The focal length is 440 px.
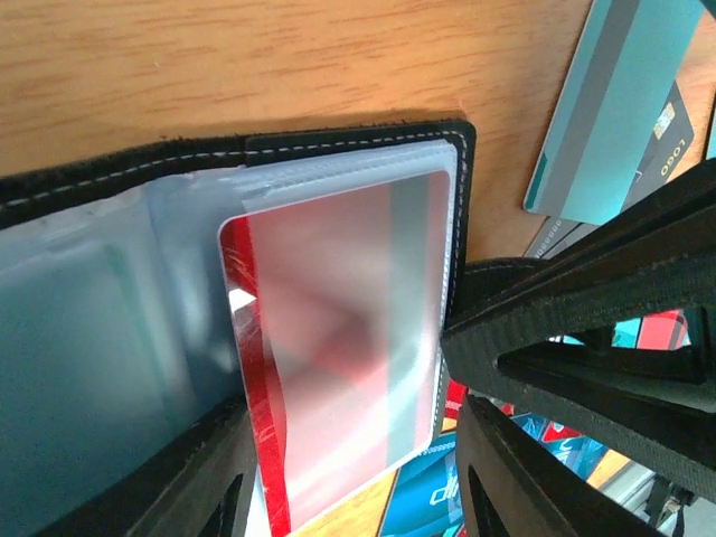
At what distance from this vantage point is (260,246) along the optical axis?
84mm

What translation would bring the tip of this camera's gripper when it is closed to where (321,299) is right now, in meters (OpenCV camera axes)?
(-0.008, -0.026, 0.000)

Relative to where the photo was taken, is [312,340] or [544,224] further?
[544,224]

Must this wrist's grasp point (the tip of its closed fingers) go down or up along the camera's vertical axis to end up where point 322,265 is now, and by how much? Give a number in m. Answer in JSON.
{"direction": "up", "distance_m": 0.034}

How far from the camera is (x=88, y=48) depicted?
65 millimetres

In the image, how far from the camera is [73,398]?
79 millimetres

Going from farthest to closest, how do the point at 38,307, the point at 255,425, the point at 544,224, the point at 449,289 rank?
the point at 544,224
the point at 449,289
the point at 255,425
the point at 38,307

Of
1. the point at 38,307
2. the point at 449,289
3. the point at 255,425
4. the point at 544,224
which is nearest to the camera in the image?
the point at 38,307

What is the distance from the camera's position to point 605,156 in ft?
0.464

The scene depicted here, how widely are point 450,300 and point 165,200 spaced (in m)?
0.076

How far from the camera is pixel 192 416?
94mm

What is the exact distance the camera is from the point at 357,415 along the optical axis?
0.380 ft

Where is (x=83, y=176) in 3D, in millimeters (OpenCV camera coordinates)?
(-44, -14, 70)

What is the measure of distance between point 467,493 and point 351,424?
3.5 centimetres

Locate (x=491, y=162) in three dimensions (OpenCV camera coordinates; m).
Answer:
(0.037, -0.028, 0.118)

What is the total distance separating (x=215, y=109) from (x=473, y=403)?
0.076 m

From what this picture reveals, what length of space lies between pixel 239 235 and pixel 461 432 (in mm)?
66

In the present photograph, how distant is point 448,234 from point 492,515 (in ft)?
0.203

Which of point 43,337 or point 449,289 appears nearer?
point 43,337

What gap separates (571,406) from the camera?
10.3 cm

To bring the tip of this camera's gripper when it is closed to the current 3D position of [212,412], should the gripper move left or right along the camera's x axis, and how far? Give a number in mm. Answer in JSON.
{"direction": "left", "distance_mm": 28}

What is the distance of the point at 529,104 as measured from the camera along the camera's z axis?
0.117 m

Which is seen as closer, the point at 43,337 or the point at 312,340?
the point at 43,337

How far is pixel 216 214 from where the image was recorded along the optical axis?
0.079 metres

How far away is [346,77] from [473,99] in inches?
1.43

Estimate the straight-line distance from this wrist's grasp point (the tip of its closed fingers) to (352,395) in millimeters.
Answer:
16

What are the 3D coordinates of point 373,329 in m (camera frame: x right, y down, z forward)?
(0.005, 0.016, 0.107)
